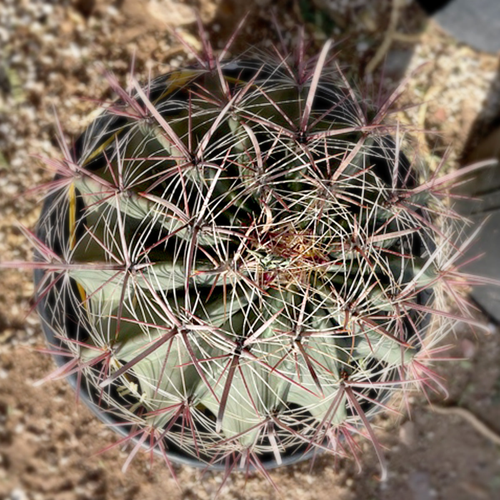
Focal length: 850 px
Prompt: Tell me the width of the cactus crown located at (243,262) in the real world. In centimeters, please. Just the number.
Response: 27.0

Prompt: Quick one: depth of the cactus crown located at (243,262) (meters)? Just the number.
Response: 0.498

